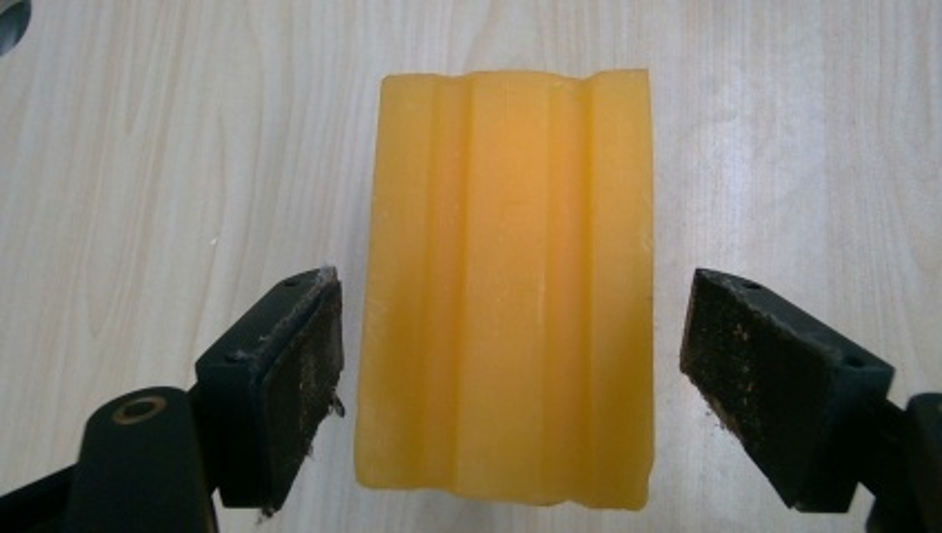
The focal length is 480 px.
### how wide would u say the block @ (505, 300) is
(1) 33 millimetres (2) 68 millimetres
(2) 68 millimetres

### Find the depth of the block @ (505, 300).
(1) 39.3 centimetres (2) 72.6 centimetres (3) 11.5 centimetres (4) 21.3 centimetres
(3) 11.5 centimetres

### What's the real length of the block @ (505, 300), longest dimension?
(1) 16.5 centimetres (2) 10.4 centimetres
(2) 10.4 centimetres

